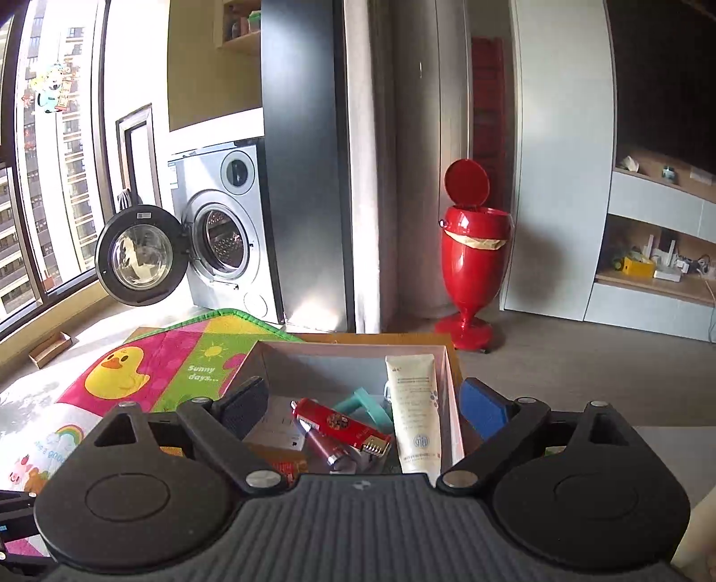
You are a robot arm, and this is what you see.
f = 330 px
The surface at 620,350 — depth?
A. 118.1 centimeters B. 526.6 centimeters C. 1111.9 centimeters D. 249.4 centimeters
A

The surface at 198,109 — depth?
A. 289.4 centimeters B. 94.9 centimeters C. 137.6 centimeters D. 199.6 centimeters
C

The surface at 530,317 — depth?
A. 71.2 centimeters B. 211.8 centimeters C. 147.3 centimeters D. 102.4 centimeters
C

The surface at 505,459 — depth?
A. 3.0 centimeters B. 6.1 centimeters
B

